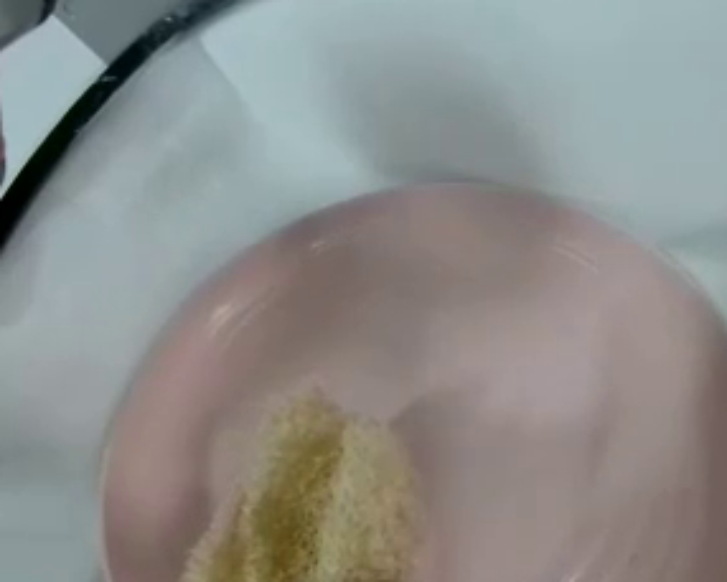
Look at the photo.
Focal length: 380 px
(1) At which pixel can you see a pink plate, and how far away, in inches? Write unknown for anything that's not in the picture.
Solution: <560, 418>, 5.4 inches
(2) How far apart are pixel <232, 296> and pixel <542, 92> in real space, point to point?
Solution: Somewhere around 6.8 inches.
